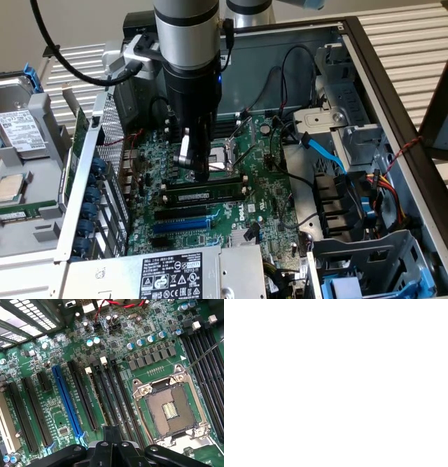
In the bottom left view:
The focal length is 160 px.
Find the true width of the CPU socket @ 171,410. (in millimeters) Leave out the unit.

78

Work out how far the CPU socket @ 171,410 is from the camera's viewpoint. (in millimeters) Leave out the unit.

205

